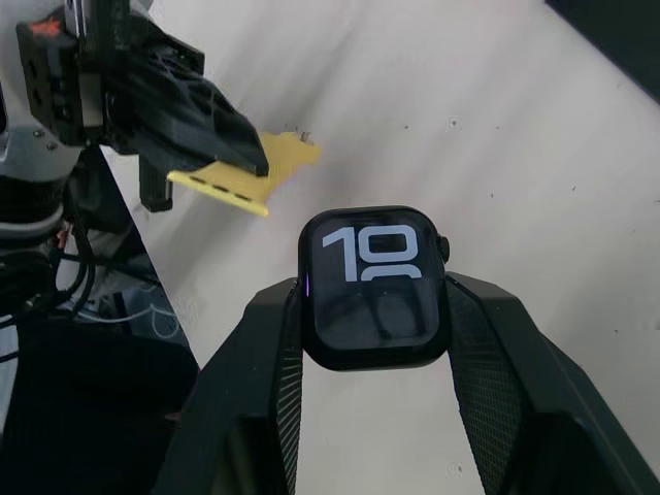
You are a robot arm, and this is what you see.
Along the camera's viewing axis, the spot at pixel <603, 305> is 130 millimeters out.
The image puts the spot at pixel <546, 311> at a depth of 140 millimeters.
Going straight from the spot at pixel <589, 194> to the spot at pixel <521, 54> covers 75 millimeters.
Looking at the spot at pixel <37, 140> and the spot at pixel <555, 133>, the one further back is the spot at pixel <37, 140>.
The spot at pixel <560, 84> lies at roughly 161 millimeters from the camera.
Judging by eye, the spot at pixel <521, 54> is 176 millimeters from the camera.
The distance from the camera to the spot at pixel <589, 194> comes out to 143 millimeters.
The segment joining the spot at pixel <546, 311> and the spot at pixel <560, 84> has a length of 92 millimeters.
